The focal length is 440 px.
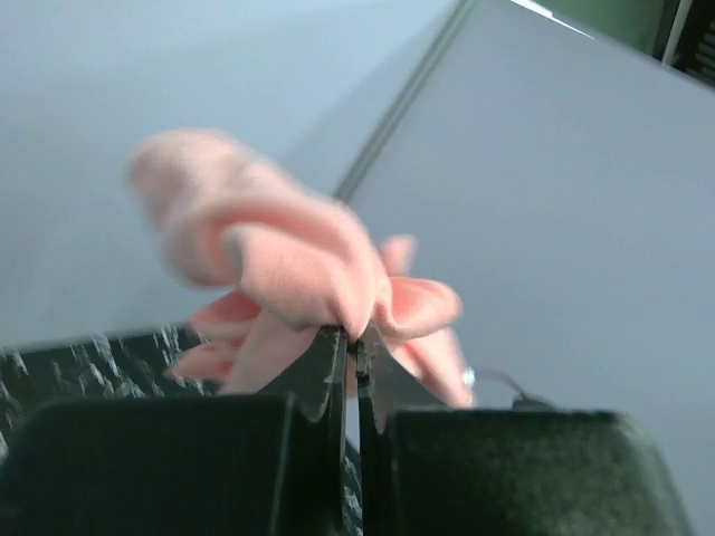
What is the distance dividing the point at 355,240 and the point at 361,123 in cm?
82.9

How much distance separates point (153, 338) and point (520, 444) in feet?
3.090

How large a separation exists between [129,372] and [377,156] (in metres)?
0.682

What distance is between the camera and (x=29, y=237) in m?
0.582

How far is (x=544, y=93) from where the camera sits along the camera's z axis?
32.69 inches

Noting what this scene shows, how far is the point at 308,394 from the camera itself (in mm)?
82

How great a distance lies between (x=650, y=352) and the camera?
74.0 cm

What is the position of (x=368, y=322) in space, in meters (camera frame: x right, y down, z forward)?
(0.003, 0.015, 0.134)

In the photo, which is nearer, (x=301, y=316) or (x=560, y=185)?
(x=301, y=316)

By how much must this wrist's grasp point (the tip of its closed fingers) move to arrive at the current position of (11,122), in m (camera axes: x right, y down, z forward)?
(-0.383, -0.185, 0.328)

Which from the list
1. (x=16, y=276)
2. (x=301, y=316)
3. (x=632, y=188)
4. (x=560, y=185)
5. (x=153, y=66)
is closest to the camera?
(x=301, y=316)

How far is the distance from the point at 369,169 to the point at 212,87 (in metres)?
0.470

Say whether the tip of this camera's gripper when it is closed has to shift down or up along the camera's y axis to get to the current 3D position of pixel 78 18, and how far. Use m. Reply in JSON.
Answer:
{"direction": "up", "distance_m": 0.289}

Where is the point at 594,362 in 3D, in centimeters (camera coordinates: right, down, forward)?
(42.7, 16.3, 78.2)

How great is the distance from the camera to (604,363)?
0.774m

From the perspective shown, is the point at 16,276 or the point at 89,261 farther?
the point at 89,261

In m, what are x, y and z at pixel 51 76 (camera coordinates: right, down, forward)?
(-0.339, -0.216, 0.476)

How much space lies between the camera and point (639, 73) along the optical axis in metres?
0.756

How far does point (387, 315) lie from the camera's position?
0.464 ft

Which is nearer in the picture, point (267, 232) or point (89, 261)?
point (267, 232)

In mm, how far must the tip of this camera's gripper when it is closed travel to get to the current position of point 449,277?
803

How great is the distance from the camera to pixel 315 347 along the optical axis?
0.112m

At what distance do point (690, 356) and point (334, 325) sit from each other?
2.675ft

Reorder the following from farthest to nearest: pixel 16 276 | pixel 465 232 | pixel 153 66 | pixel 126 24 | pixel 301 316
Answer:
1. pixel 465 232
2. pixel 16 276
3. pixel 153 66
4. pixel 126 24
5. pixel 301 316

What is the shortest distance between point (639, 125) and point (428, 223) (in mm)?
421

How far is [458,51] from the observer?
913 mm

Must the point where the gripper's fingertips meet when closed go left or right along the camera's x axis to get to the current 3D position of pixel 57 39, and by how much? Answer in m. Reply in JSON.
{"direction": "left", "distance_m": 0.318}
